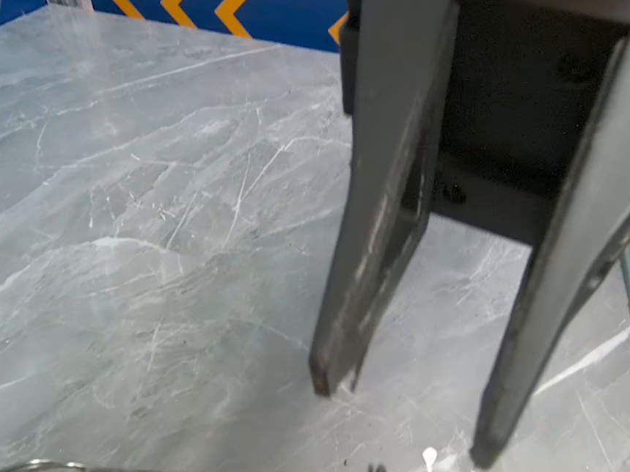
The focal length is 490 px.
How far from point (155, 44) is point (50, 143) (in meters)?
0.217

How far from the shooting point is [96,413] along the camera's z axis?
0.880ft

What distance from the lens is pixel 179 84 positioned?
0.551 metres

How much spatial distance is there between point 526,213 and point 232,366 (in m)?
0.203

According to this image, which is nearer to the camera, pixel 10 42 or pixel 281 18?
pixel 10 42

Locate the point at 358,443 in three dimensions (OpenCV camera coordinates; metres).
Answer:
(0.023, 0.103, 0.251)

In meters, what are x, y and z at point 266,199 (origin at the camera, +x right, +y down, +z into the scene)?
(-0.037, -0.025, 0.407)

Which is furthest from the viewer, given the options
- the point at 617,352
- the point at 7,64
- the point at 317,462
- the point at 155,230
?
the point at 7,64

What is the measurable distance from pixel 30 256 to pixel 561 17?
35.8 centimetres

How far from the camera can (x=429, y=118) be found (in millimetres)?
110

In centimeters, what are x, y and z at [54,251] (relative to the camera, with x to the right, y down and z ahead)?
(-17.7, 1.2, 36.1)

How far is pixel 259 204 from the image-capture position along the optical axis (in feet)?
1.319

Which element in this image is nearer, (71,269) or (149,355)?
(149,355)

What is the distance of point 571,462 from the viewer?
0.241 metres

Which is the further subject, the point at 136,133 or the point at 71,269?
the point at 136,133

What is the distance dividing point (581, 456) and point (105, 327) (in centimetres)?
28.3

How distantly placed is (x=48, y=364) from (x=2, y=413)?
3.1 cm

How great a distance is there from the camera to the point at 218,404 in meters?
0.271

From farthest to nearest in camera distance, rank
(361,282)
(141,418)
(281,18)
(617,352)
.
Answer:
(281,18)
(617,352)
(141,418)
(361,282)

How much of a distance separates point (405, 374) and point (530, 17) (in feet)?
0.705

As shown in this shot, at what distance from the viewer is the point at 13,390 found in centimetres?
27.9

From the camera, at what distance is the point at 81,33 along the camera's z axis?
646 millimetres

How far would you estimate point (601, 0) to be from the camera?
101 mm
